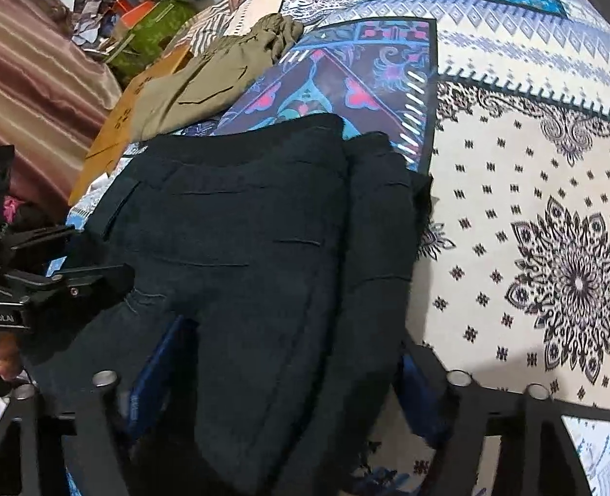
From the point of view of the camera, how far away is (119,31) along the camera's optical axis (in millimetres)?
1047

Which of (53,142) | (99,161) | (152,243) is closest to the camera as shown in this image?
(152,243)

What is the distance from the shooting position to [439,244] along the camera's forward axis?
5.52 inches

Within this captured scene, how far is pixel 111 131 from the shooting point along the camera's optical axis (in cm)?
69.7

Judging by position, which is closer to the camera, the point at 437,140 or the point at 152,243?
the point at 152,243

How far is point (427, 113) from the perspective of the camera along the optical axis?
0.194 meters

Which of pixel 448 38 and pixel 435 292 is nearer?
pixel 435 292

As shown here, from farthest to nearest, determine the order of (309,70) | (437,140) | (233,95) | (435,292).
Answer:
(233,95), (309,70), (437,140), (435,292)

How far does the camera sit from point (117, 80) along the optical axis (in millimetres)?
1383

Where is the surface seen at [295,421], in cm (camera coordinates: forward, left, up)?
(8.2, 0.2, -5.3)

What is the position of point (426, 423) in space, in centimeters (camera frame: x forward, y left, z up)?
(6.5, -3.3, -4.6)

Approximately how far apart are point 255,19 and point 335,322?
1.919 feet

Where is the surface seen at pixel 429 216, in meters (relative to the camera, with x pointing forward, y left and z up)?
(0.150, -0.066, 0.016)

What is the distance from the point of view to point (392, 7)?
0.218 meters

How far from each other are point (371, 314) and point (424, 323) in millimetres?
38

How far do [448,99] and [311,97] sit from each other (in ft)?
0.376

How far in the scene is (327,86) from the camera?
0.232m

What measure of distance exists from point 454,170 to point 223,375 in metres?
0.165

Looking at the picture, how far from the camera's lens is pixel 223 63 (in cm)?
37.1

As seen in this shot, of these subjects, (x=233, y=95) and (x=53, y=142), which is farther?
(x=53, y=142)

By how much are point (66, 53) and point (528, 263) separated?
210.1 centimetres

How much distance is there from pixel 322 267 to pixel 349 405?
51mm

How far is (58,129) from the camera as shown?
1.149 metres
